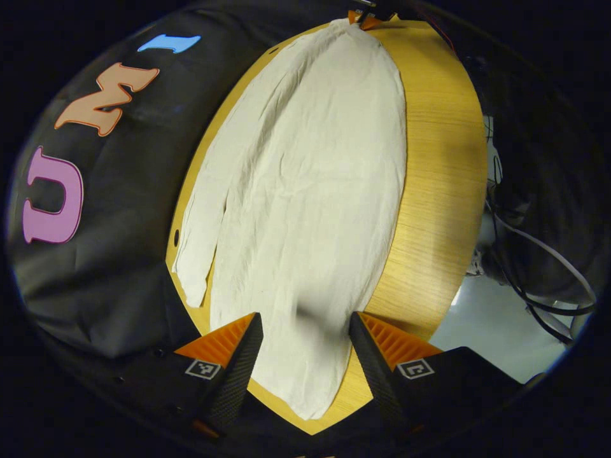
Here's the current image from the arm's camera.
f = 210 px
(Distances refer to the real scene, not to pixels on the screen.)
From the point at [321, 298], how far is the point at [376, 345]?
about 6.8 cm
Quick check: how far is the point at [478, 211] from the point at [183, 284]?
about 52.3 cm
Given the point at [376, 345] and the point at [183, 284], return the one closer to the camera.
the point at [376, 345]
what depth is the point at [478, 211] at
about 8.9 cm
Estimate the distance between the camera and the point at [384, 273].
about 12.5 cm
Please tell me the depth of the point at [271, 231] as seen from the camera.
about 19.9 cm
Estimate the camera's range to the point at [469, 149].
about 9.2 cm
